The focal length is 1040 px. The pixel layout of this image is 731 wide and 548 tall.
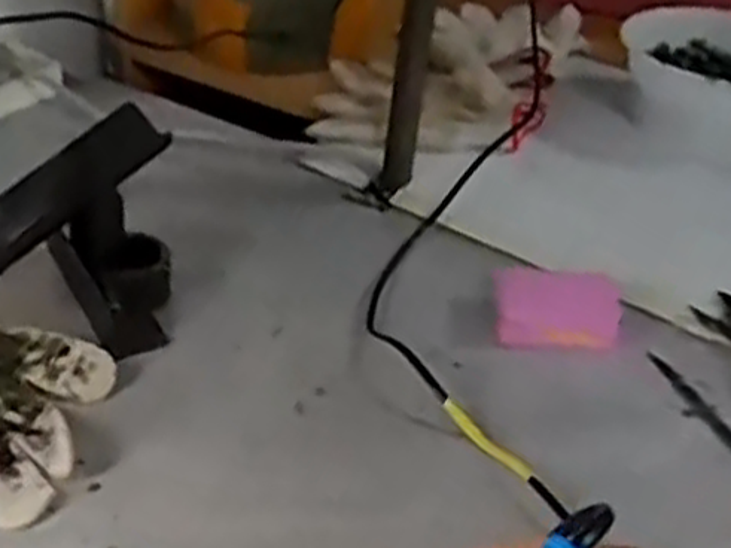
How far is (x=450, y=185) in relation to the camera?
0.82 meters

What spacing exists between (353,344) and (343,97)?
1.124ft

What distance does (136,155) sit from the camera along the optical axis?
0.67 meters

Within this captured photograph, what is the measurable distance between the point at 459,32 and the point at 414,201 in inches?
13.35

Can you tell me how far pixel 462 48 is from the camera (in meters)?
1.05

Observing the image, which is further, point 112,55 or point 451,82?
point 112,55

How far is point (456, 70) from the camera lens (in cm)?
97.5

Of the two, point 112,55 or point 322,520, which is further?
point 112,55

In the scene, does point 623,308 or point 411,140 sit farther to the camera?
point 411,140

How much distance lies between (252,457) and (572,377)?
7.86 inches

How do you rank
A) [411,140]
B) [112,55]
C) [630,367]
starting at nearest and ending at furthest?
[630,367]
[411,140]
[112,55]

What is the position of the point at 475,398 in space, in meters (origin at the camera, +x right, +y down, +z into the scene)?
(0.066, 0.075, 0.631)

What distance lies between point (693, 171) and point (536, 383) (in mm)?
291

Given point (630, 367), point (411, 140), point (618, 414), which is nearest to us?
point (618, 414)

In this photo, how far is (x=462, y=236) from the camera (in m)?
0.79

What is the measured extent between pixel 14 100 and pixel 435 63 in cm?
40.2

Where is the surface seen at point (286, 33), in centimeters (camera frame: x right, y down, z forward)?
(-7.2, -22.0, 95.2)

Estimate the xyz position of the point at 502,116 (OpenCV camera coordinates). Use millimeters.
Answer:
(122, -140, 939)

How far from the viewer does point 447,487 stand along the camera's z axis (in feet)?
1.82

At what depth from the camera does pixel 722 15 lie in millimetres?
1036

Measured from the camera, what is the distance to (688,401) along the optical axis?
2.092ft

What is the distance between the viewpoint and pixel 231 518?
0.55 m

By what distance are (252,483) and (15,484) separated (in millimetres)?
126
